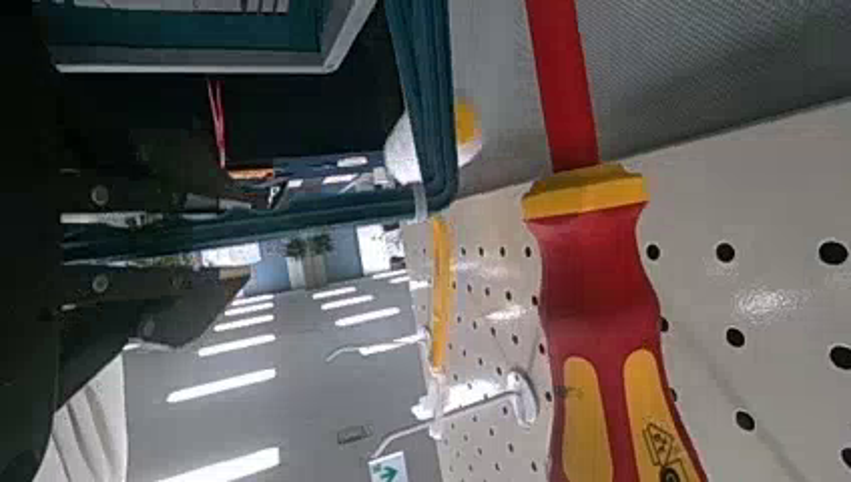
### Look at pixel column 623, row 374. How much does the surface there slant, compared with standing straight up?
25°

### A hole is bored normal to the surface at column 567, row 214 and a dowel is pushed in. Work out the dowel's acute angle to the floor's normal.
37°

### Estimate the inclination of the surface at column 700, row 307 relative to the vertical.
89°

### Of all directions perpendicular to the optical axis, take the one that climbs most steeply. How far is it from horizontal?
71°

